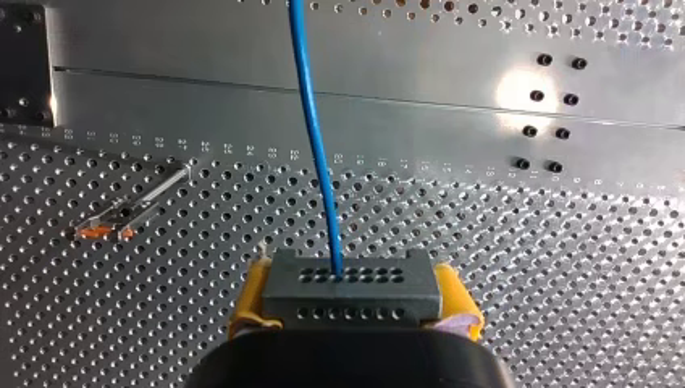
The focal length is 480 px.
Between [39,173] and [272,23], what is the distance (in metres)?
0.25

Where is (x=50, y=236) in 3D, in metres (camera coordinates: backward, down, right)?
(-0.460, 0.027, -0.276)

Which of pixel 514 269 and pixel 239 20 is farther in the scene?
pixel 514 269

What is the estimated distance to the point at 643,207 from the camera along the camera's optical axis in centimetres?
45.8

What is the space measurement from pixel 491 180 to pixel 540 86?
90 millimetres

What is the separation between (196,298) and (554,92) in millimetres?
384

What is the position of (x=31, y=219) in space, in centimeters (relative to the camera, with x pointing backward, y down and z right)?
(-45.8, 1.1, -29.3)

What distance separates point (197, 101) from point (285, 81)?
78 millimetres

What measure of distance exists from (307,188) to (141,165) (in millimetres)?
151

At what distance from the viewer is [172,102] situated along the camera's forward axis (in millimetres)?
425

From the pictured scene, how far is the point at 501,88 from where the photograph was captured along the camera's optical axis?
1.387 ft

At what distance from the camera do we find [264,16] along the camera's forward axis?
404 millimetres

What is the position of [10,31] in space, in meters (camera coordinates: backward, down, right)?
(-0.401, -0.146, -0.276)

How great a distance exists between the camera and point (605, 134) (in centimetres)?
43.6

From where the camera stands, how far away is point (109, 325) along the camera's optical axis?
489 millimetres

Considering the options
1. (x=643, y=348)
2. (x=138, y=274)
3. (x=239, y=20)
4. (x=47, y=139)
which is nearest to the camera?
(x=239, y=20)

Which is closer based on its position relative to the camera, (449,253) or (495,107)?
(495,107)

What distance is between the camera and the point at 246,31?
40.7 cm

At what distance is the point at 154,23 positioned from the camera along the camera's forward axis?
0.41m

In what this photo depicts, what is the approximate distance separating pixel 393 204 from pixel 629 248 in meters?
0.23

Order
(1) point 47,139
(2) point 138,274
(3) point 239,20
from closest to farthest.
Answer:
1. (3) point 239,20
2. (1) point 47,139
3. (2) point 138,274

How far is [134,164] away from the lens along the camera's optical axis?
1.448ft

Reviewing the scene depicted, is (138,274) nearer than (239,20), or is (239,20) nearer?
(239,20)
